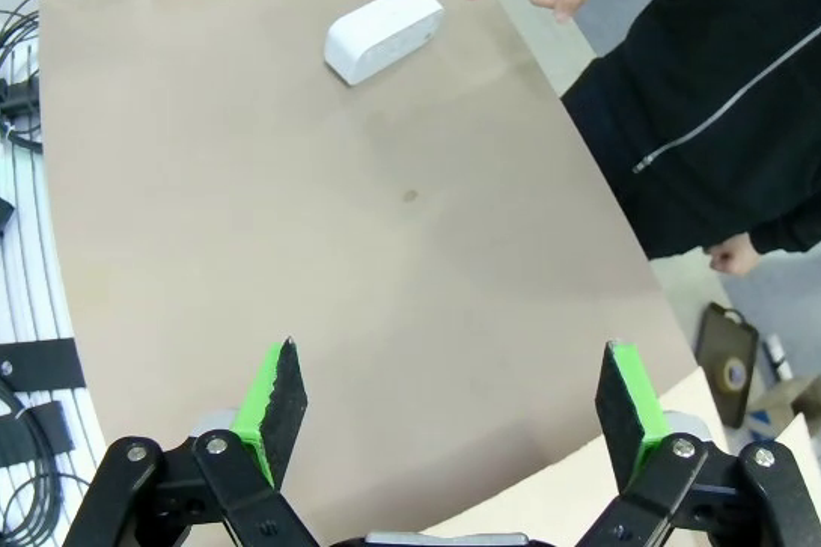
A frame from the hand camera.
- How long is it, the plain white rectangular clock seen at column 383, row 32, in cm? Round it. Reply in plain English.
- Physically, the plain white rectangular clock seen at column 383, row 32 is about 14 centimeters in length.
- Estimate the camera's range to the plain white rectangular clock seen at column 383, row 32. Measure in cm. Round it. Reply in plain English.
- From the viewpoint of this photo, the plain white rectangular clock seen at column 383, row 32 is 55 centimeters away.
